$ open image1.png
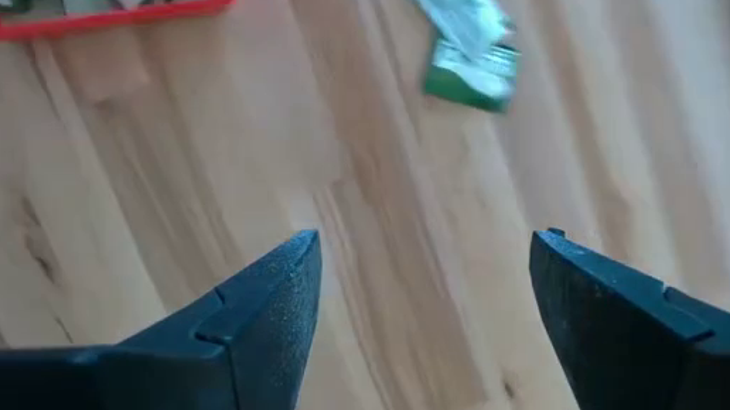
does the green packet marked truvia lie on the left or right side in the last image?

Right

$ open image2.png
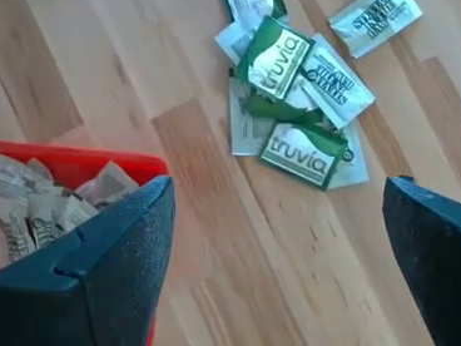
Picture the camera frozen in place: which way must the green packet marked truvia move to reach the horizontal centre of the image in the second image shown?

Left

